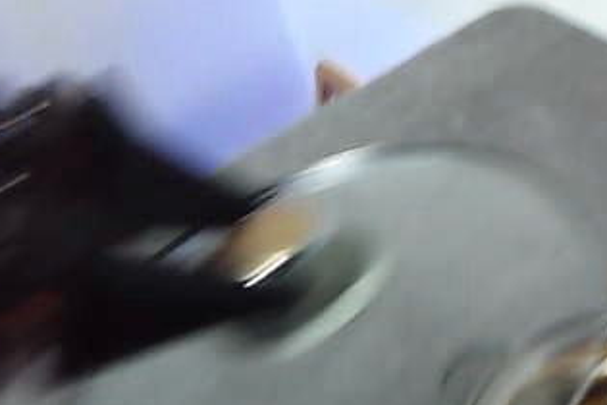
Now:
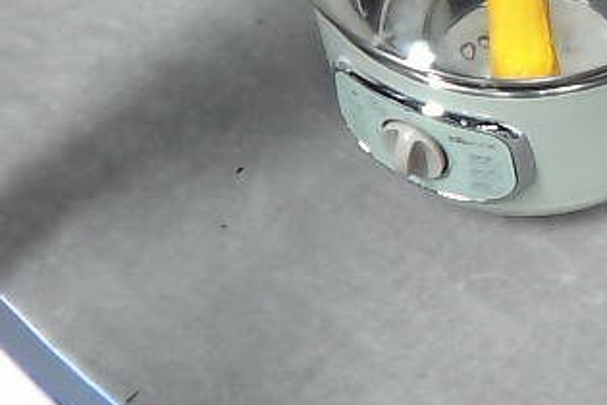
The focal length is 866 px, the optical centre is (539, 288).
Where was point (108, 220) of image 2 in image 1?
out of view
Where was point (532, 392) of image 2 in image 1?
out of view
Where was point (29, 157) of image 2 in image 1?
out of view
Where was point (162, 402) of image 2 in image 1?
out of view
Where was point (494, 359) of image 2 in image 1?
out of view
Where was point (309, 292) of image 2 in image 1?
out of view
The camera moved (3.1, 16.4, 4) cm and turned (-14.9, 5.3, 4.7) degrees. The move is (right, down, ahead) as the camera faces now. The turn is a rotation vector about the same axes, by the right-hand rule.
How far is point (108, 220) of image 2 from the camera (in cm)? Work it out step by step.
Same point in image 1: out of view, so can't triangulate
Depth by eye: about 55.1 cm
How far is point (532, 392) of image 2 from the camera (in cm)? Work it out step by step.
Same point in image 1: out of view, so can't triangulate
Depth by eye: about 49.8 cm
